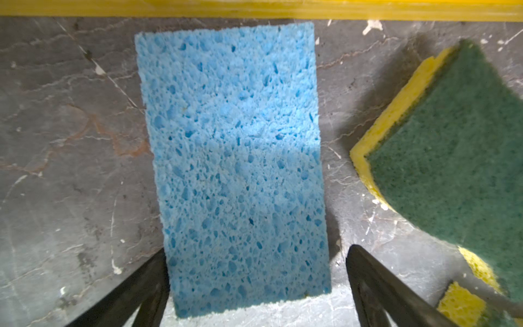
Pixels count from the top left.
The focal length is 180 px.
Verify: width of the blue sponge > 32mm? yes
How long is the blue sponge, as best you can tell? 117mm
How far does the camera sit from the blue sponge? 79mm
